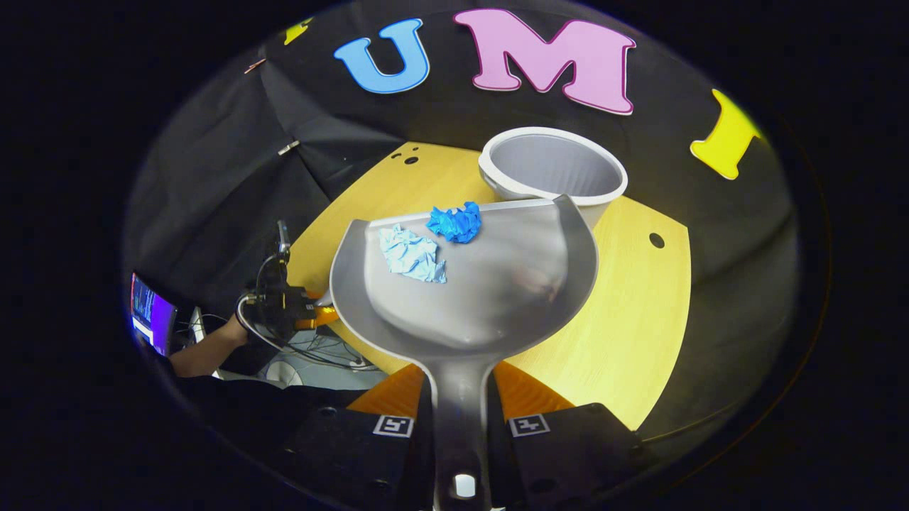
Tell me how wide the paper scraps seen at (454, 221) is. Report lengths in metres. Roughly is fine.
0.05 metres
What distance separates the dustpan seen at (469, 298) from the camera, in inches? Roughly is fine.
7 inches
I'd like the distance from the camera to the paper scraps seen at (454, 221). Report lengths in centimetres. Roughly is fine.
19 centimetres
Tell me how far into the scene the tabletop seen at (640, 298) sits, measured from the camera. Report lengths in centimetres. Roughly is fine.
34 centimetres
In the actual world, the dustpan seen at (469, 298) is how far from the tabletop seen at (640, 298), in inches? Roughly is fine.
16 inches
